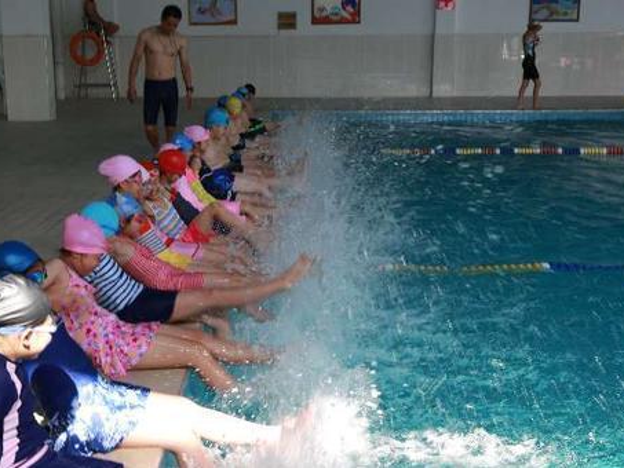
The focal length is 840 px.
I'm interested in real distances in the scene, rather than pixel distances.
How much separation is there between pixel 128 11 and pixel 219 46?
198 centimetres

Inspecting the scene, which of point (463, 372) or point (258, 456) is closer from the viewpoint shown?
point (258, 456)

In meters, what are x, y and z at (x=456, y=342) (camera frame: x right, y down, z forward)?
(0.74, 0.56, 4.39)

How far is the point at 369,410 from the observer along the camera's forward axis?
364cm

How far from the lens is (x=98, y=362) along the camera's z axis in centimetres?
317

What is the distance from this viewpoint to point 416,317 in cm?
472

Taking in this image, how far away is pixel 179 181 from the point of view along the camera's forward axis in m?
5.40

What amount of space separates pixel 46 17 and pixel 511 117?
25.4ft

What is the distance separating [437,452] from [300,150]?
717 cm

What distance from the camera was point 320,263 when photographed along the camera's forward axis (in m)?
5.24

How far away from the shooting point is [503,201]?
8.01 m

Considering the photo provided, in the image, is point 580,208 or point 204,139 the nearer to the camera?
point 204,139

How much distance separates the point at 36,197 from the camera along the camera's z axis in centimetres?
691

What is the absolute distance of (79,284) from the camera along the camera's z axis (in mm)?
3158

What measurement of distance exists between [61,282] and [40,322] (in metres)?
1.03

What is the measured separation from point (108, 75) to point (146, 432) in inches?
618

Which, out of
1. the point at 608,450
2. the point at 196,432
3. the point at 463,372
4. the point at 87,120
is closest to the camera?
the point at 196,432

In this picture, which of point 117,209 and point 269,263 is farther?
point 269,263

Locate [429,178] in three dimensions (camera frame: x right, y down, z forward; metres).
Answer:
(1.27, -0.61, 9.24)

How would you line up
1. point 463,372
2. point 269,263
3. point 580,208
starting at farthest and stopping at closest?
point 580,208
point 269,263
point 463,372

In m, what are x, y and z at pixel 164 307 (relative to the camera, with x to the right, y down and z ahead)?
(-0.66, 0.33, 3.75)

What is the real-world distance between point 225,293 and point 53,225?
7.94 ft

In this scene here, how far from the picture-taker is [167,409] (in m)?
2.76
